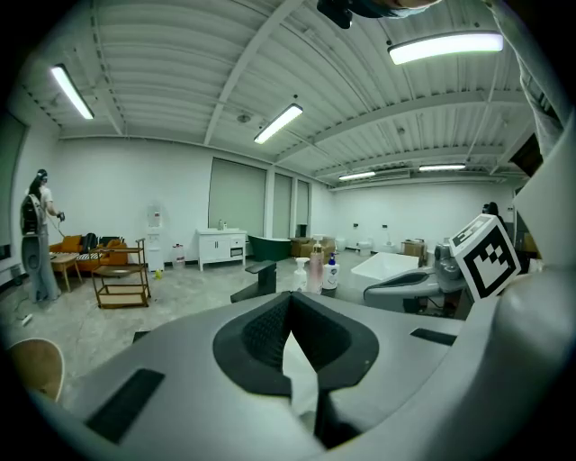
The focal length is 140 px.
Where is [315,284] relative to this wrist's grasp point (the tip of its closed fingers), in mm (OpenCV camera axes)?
(99, 178, 414)

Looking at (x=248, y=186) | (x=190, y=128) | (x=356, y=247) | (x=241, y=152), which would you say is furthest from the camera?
(x=356, y=247)

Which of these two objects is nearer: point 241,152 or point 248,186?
point 241,152

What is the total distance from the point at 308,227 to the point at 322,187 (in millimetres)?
1844

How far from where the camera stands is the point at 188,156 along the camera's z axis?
250.7 cm

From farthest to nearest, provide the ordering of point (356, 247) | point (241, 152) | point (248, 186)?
point (356, 247) > point (248, 186) > point (241, 152)

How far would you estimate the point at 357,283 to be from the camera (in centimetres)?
126.8

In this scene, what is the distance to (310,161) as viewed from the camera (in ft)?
13.08

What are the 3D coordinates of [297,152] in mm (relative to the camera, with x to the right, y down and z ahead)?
(202, -1805, 3076)

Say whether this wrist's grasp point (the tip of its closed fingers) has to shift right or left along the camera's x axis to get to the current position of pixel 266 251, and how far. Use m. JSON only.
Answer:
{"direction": "left", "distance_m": 0.546}

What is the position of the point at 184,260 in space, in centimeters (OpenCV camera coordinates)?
(-234.9, 76.4, 260.6)

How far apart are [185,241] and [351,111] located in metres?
4.09

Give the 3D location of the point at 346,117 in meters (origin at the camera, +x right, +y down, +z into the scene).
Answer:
(1.003, -1.901, 1.892)

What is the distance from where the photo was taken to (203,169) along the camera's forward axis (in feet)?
9.11

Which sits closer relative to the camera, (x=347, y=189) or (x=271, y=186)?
(x=271, y=186)

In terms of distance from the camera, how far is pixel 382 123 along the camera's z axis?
183.7 centimetres

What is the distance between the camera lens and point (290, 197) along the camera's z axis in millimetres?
4683

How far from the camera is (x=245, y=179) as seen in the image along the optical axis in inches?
141.14

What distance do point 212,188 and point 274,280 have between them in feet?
11.10

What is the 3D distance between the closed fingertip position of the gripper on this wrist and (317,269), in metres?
0.44

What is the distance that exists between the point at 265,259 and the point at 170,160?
10.556 ft

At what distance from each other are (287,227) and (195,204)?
2890mm

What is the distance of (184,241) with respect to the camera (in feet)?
8.50

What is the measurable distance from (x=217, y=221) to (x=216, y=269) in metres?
1.20

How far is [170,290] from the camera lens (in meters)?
1.55

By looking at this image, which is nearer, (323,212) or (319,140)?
(319,140)

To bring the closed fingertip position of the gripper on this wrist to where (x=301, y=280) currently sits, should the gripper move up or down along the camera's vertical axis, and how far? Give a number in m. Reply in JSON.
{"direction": "down", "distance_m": 0.140}
